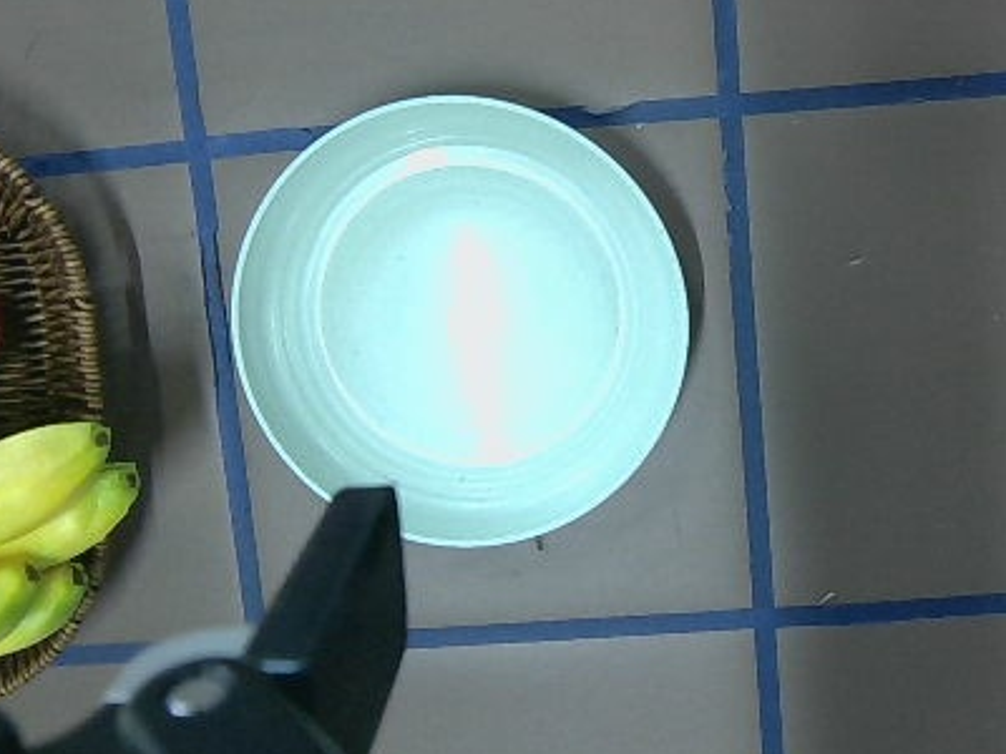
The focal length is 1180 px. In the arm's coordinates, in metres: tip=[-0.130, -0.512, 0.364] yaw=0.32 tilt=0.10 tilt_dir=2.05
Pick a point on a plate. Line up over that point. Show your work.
Plate: pixel (461, 300)
Going straight down, the gripper lands at: (729, 223)
Error right in the picture ≈ -0.119 m
Error up in the picture ≈ -0.033 m
Picture right, in the arm's axes = (cos(yaw), sin(yaw)) = (cos(0.32), sin(0.32)) = (0.949, 0.315)
Picture up, in the arm's axes = (-sin(yaw), cos(yaw)) = (-0.315, 0.949)
Move = error right × picture right + error up × picture up = -0.119 × (0.949, 0.315) + (-0.033) × (-0.315, 0.949) = (-0.103, -0.069) m
New position = tip + move = (-0.130, -0.512) + (-0.103, -0.069) = (-0.233, -0.581) m
Length of the move = √((-0.103)² + (-0.069)²) = 0.124 m
Lined up to begin with (within 0.02 m)? 0.124 ≥ 0.02, so no
